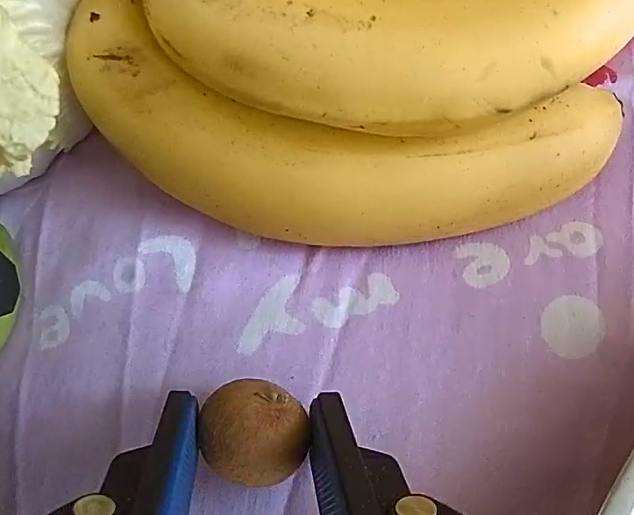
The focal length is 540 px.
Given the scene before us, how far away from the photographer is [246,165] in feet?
0.445

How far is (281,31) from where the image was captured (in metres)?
0.111

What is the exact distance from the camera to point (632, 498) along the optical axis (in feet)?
0.292

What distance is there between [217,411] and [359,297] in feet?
0.172

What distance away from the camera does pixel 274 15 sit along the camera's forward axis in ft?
0.363

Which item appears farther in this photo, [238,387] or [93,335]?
[93,335]

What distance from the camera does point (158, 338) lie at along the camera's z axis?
14.5 cm

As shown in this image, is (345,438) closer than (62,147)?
Yes

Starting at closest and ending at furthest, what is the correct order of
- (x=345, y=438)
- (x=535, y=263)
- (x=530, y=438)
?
(x=345, y=438)
(x=530, y=438)
(x=535, y=263)

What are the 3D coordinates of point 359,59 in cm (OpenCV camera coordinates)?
(1.0, -4.3, 11.1)

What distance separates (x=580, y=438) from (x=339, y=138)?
10.0 centimetres

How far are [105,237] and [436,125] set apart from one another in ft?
0.341

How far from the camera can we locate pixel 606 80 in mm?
173

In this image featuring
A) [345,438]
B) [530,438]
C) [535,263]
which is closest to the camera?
[345,438]

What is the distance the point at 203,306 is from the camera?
0.148 m

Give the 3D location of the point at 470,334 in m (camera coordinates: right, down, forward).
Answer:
(0.041, 0.020, 0.139)

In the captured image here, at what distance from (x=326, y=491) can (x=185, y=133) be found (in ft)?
0.304

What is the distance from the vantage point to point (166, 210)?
6.33 inches

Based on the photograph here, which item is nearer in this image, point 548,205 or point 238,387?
point 238,387

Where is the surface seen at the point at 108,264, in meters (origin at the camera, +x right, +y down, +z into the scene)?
(-0.063, 0.002, 0.155)

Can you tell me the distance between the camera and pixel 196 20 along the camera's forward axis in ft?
0.366

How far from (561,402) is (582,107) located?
0.085 metres

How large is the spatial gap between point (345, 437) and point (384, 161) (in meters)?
0.070
